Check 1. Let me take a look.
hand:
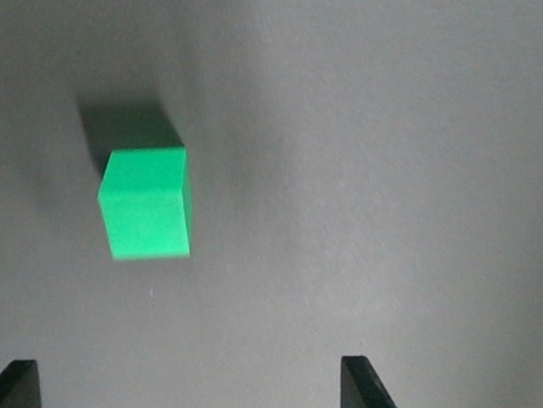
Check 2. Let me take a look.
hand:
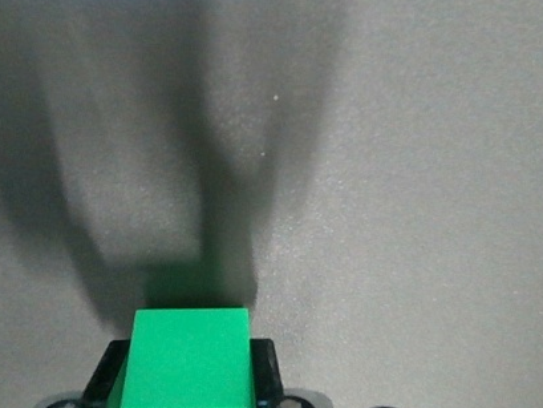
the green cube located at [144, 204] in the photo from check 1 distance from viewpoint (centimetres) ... 20.6
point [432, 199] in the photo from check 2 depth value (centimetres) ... 15.1
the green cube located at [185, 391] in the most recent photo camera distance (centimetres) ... 12.9
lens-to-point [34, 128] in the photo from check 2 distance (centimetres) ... 12.3
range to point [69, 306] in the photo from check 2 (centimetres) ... 15.5
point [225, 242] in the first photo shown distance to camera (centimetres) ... 26.5
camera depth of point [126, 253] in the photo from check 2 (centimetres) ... 14.7
